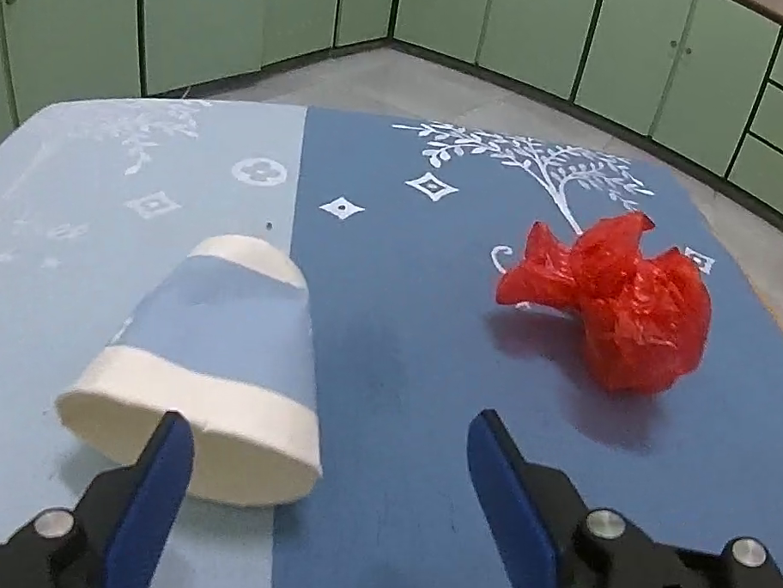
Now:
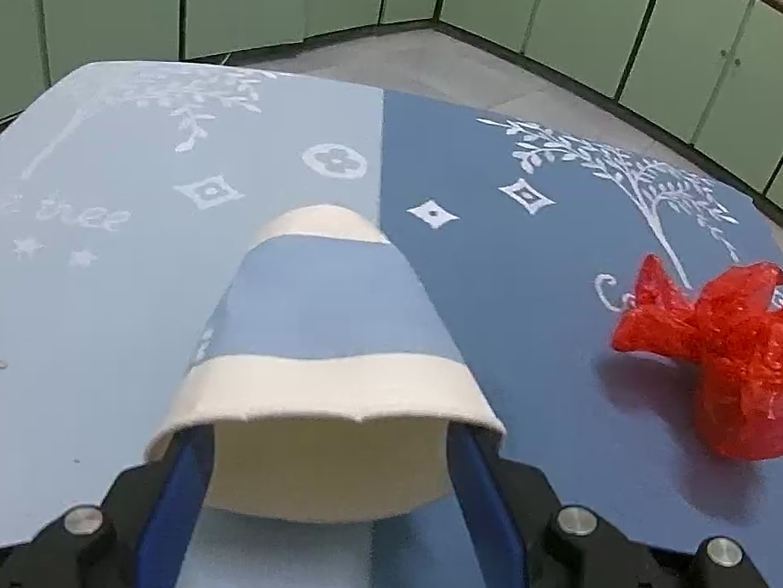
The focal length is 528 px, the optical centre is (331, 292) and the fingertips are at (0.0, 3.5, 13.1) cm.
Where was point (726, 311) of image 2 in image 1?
[597, 258]
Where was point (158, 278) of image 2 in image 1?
[111, 274]
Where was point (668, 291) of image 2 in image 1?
[556, 252]
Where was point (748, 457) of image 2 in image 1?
[632, 385]
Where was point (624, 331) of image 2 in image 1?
[505, 286]
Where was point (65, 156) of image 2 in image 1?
[33, 186]
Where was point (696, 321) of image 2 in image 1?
[572, 271]
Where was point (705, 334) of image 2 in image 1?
[579, 281]
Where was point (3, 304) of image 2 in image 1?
out of view
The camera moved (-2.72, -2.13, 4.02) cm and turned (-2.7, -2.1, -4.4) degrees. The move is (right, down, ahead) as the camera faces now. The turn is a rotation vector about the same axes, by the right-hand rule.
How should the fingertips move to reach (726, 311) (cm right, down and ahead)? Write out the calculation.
In image 1: (597, 258)
Lens distortion: too large to triangulate
Depth ≈ 15.3 cm
Right of the camera ≈ 14.4 cm
Down from the camera ≈ 0.7 cm
From the fingertips = (right, down, depth) − fingertips = (14.4, 0.7, 15.3) − (0.0, 3.5, 13.1) = (14.4, -2.8, 2.2) cm
Between the fingers? no
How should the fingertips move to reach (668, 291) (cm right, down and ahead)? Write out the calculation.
In image 1: (556, 252)
Lens distortion: too large to triangulate
Depth ≈ 19.5 cm
Right of the camera ≈ 14.6 cm
Down from the camera ≈ 0.0 cm
From the fingertips = (right, down, depth) − fingertips = (14.6, 0.0, 19.5) − (0.0, 3.5, 13.1) = (14.6, -3.5, 6.4) cm
Between the fingers? no
